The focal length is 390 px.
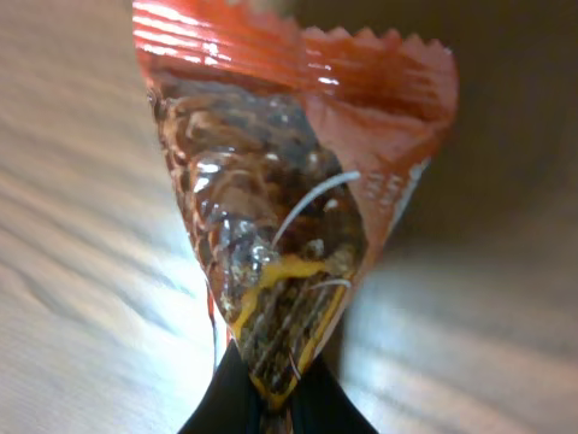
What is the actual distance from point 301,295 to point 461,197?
53mm

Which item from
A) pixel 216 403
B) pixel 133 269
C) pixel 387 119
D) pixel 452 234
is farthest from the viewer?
pixel 133 269

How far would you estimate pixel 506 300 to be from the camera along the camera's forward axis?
106mm

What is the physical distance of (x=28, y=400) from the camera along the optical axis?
6.58 inches

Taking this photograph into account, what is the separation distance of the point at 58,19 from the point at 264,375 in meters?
0.115

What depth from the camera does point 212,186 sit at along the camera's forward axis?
0.242ft

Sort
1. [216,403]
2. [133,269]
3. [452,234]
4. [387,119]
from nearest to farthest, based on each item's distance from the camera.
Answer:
[216,403] < [387,119] < [452,234] < [133,269]

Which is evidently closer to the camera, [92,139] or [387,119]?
[387,119]

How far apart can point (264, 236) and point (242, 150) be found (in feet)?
0.056

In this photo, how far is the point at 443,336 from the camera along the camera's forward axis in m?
0.113

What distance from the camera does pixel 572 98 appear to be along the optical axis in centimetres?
8.9

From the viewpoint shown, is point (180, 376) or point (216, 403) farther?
point (180, 376)

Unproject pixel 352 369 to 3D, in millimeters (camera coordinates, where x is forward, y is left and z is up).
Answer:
(123, -19, -47)

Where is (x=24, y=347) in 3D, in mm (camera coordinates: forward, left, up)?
(157, 112, -55)

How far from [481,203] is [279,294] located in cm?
5.9

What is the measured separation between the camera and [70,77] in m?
0.115

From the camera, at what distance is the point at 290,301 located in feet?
0.236

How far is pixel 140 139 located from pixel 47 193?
1.74 inches

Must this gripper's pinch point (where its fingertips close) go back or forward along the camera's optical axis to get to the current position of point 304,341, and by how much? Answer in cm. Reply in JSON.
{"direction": "back", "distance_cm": 2.2}

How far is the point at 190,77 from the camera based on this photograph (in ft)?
0.253

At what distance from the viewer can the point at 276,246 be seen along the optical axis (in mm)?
72

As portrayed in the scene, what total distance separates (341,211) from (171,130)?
1.48 inches

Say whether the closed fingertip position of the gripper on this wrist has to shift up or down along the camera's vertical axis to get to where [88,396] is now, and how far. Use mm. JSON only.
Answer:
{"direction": "down", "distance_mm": 40}

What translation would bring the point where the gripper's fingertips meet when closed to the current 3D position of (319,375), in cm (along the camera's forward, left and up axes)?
(-2.7, -1.2, 0.7)

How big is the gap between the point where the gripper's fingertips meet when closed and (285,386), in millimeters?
32

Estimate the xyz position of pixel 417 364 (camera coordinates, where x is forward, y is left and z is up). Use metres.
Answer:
(0.117, -0.038, -0.043)

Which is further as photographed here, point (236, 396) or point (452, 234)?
point (452, 234)
